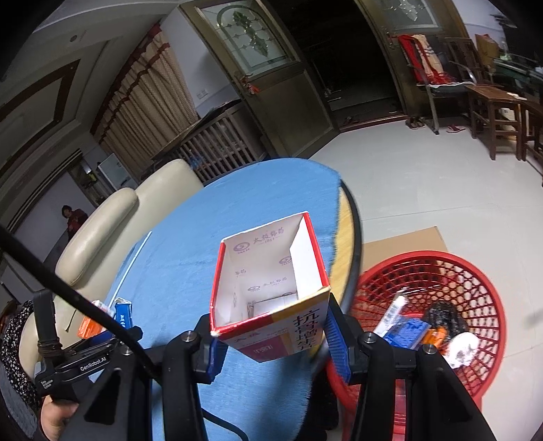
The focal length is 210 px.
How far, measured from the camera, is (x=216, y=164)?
2.351 metres

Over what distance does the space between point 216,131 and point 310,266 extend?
2.242m

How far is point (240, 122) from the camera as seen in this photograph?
1.958 metres

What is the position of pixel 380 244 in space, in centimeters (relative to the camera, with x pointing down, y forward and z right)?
(4.8, 42.1, 23.7)

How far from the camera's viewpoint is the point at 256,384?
0.175 meters

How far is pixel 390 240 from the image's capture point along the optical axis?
1.357 feet

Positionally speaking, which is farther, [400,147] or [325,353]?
[400,147]

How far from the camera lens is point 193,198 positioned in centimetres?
80.5

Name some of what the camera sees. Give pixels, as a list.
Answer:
- red trash basket (478, 275)

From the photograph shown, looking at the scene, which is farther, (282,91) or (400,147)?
(282,91)

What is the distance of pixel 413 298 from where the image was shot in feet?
0.891

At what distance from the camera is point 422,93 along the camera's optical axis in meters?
1.532

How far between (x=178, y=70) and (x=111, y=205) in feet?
8.107

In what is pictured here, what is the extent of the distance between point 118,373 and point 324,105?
253.8cm

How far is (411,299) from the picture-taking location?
0.274m

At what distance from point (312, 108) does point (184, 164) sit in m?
1.570

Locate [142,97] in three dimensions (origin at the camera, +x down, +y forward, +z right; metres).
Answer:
(-1.946, 2.442, -1.985)

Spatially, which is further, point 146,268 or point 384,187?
point 384,187
